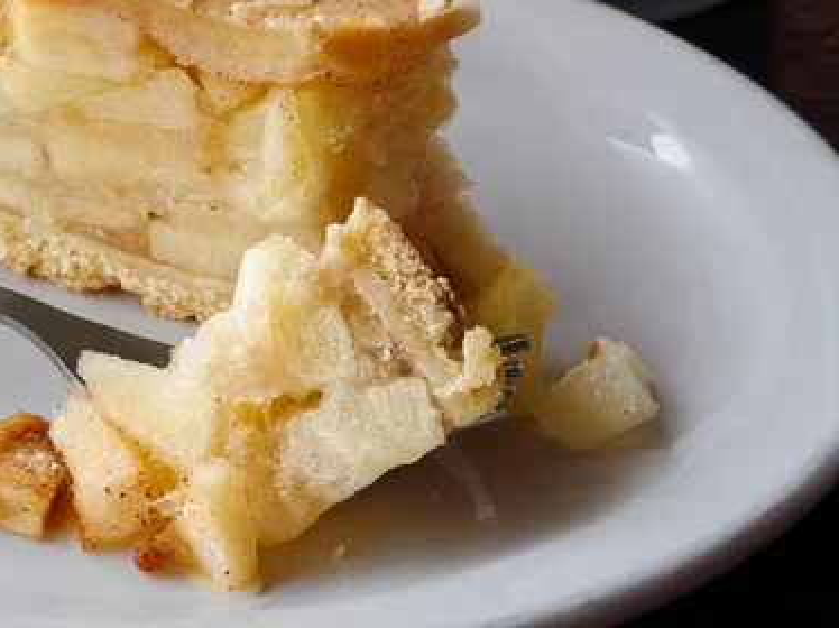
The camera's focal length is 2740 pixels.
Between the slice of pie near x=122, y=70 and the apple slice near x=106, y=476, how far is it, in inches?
2.9
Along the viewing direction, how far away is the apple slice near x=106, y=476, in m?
0.347
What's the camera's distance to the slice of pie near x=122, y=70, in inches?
15.6
